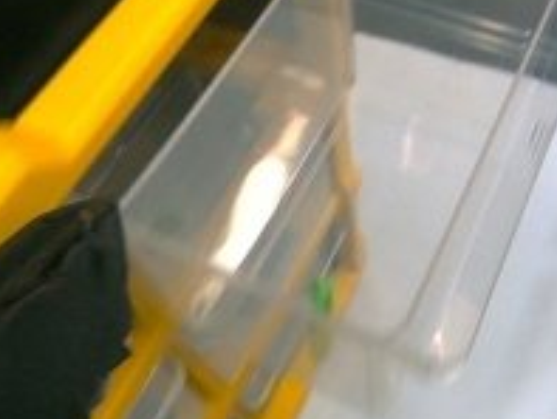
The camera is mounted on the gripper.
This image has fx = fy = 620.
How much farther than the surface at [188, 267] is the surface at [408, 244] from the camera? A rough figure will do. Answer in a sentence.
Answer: The camera's distance to the surface at [408, 244] is greater than its distance to the surface at [188, 267] by 0.31 metres.
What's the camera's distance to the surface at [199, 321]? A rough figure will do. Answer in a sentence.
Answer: Seen from the camera, the surface at [199, 321] lies at a depth of 0.18 metres.
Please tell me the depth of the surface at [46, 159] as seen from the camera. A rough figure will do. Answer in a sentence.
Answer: The image puts the surface at [46, 159] at a depth of 0.13 metres.
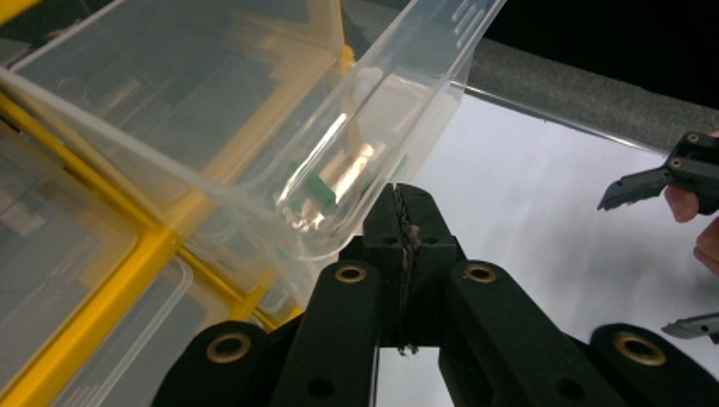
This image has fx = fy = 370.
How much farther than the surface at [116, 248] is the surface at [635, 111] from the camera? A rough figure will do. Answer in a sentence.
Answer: The camera's distance to the surface at [635, 111] is greater than its distance to the surface at [116, 248] by 1.06 metres.
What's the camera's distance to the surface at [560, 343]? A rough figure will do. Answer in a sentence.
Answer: Seen from the camera, the surface at [560, 343] lies at a depth of 0.06 metres.
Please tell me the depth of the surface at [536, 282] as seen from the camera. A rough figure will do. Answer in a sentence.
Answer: The image puts the surface at [536, 282] at a depth of 0.34 metres.
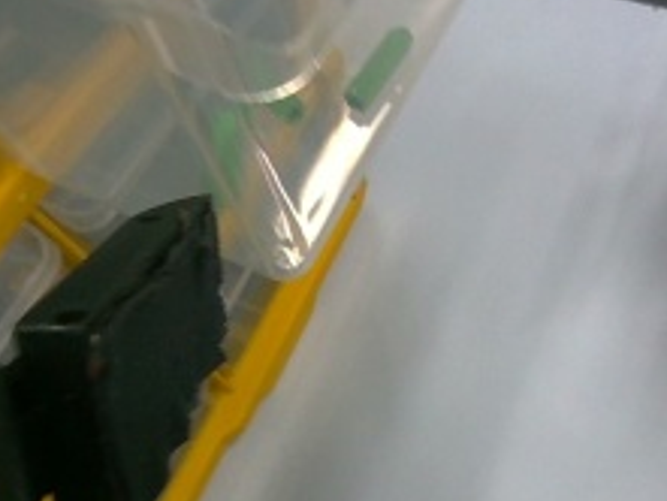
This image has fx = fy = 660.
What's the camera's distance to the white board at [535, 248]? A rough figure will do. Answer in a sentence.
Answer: Seen from the camera, the white board at [535, 248] lies at a depth of 0.37 metres.
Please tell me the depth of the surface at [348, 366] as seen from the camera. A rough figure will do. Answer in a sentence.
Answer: The image puts the surface at [348, 366] at a depth of 0.35 metres.
